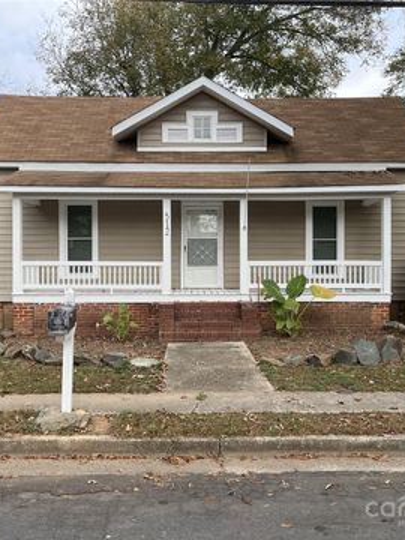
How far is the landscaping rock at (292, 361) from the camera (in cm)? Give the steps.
Edges: (283, 360), (304, 360)
Actual span ~ 31.9 cm
Span in pixels = 304 - 283 = 21 px
Focal length ~ 600 px
Depth = focal length * actual span / span in pixels = 600 * 31.9 / 21 = 911.4 cm
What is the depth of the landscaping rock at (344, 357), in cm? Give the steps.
Edges: (331, 356), (357, 357)
Actual span ~ 38.4 cm
Span in pixels = sqrt((357 - 331)**2 + (357 - 356)**2) = 26 px
Depth = focal length * actual span / span in pixels = 600 * 38.4 / 26 = 886.2 cm
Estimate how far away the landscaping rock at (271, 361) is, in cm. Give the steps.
Edges: (259, 359), (286, 364)
Actual span ~ 40.7 cm
Span in pixels = sqrt((286 - 259)**2 + (364 - 359)**2) = 27 px
Depth = focal length * actual span / span in pixels = 600 * 40.7 / 27 = 904.4 cm
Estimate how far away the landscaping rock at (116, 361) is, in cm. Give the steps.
Edges: (100, 360), (129, 360)
Actual span ~ 42.2 cm
Span in pixels = 129 - 100 = 29 px
Depth = focal length * actual span / span in pixels = 600 * 42.2 / 29 = 873.1 cm
